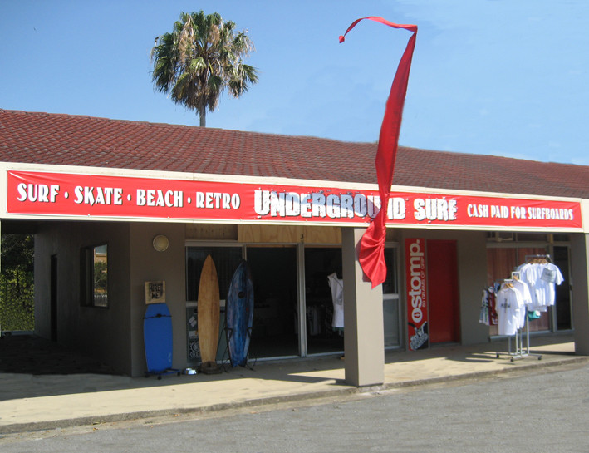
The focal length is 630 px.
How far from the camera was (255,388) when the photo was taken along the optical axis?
373 inches

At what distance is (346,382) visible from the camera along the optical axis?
32.0 feet

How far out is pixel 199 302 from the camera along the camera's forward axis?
36.8ft

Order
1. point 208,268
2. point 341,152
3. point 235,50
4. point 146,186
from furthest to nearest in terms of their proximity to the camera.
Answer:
1. point 235,50
2. point 341,152
3. point 208,268
4. point 146,186

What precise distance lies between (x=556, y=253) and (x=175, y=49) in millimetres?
18478

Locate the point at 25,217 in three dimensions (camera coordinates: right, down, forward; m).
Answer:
(-3.17, -0.11, 7.43)

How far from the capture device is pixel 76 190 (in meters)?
7.82

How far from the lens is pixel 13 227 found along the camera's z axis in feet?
54.5

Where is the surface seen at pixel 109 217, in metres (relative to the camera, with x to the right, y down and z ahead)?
(-2.35, -0.12, 8.01)

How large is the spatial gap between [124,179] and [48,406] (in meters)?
3.23

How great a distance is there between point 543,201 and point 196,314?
6.89 metres

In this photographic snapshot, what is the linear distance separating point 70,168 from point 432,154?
1236 centimetres

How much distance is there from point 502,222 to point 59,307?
1093 centimetres

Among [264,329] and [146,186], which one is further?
[264,329]

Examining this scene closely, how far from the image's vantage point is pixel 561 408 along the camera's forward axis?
7.82m

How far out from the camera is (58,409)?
325 inches

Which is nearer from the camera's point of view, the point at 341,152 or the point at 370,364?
the point at 370,364

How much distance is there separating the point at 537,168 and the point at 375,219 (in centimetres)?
1051

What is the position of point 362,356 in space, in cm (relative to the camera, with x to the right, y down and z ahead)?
(103, 196, 954)

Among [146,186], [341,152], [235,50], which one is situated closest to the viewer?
[146,186]

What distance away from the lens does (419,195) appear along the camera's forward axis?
10445 mm

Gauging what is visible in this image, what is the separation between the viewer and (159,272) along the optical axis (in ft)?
35.7

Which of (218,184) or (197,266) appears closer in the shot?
(218,184)
